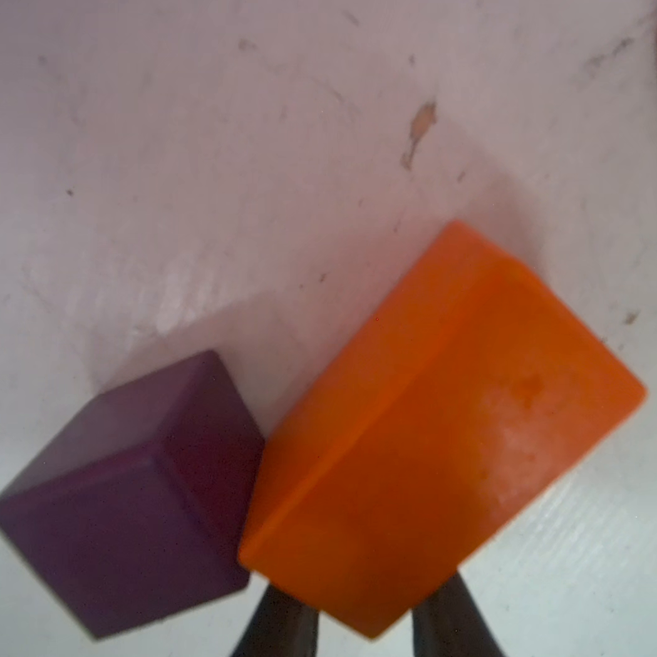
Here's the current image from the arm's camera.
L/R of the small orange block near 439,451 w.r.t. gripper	Right.
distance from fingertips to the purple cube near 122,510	53mm.
